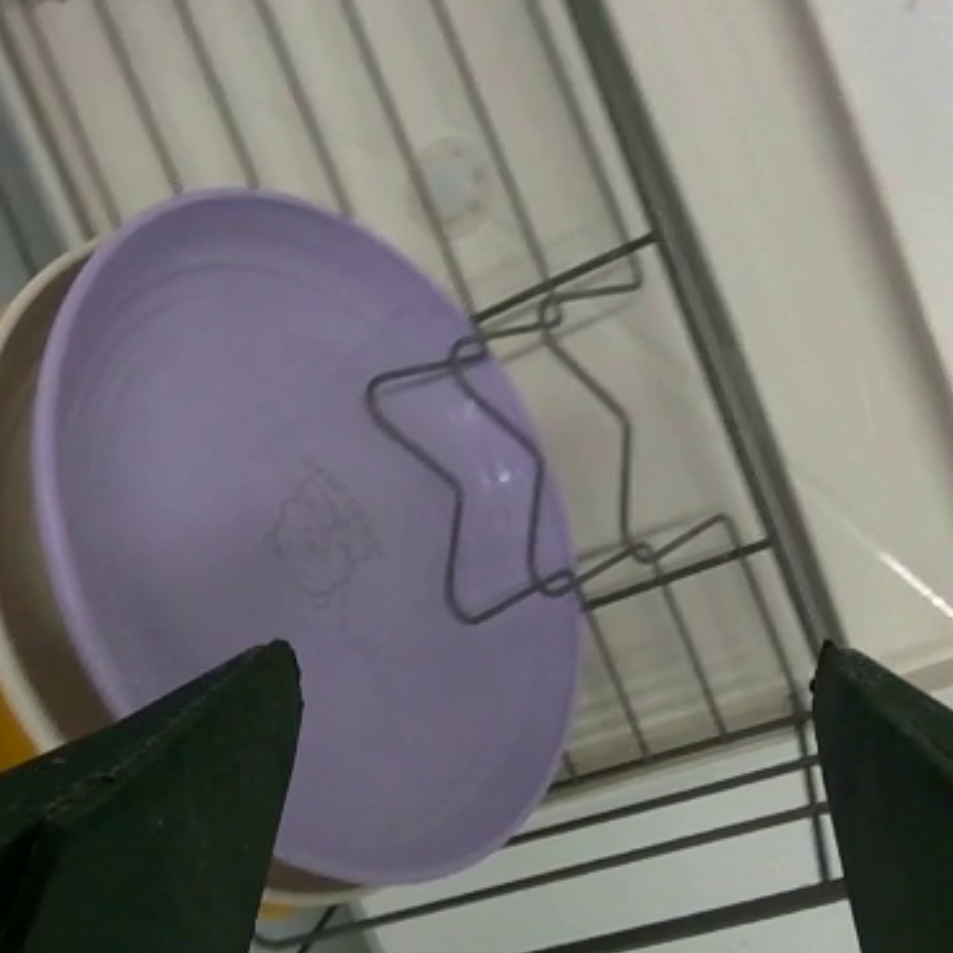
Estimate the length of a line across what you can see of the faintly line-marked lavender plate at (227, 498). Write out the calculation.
Actual span ≈ 18.3 cm
Opposite edges: (164, 203), (420, 877)
Span in pixels = √((420 - 164)² + (877 - 203)²) = 721 px
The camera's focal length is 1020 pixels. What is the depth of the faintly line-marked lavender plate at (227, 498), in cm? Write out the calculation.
Depth = focal length × actual span / span in pixels = 1020 × 18.3 / 721 = 25.9 cm
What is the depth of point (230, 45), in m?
0.396
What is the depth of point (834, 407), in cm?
36.7
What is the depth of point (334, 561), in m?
0.292
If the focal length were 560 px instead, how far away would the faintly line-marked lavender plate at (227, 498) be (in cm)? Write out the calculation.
Depth = focal length × actual span / span in pixels = 560 × 18.3 / 721 = 14.2 cm
